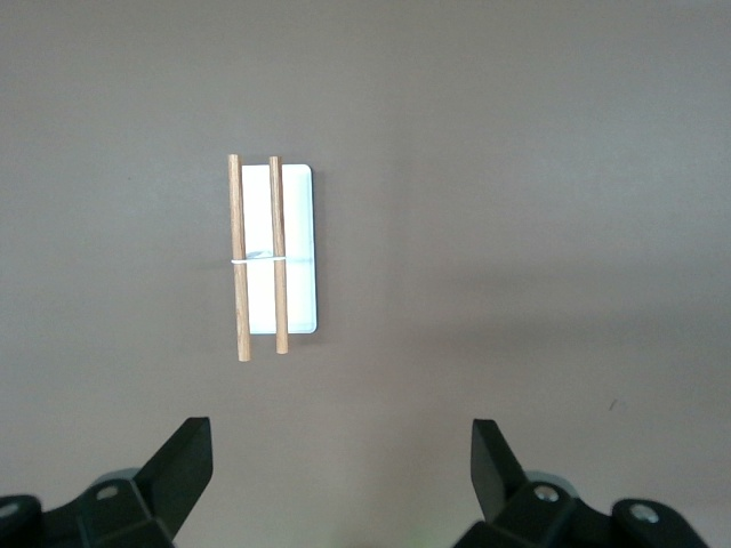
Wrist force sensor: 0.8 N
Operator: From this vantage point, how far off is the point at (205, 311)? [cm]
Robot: 65.1 centimeters
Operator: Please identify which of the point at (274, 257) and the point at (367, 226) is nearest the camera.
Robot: the point at (274, 257)
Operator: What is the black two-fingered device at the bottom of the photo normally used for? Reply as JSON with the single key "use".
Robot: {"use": "gripping and picking up objects"}
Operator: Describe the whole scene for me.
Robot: A plain grey surface holds a pale, rounded rectangular object with two wooden sticks lying lengthwise along it and a thin white band across them. Two black gripper fingers reach in from the bottom corners, and the rest of the surface is mostly empty with soft shadows.
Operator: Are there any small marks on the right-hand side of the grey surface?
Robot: Yes, there is a small, thin dark mark on the grey surface towards the lower right.
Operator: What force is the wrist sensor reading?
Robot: 0.8 N
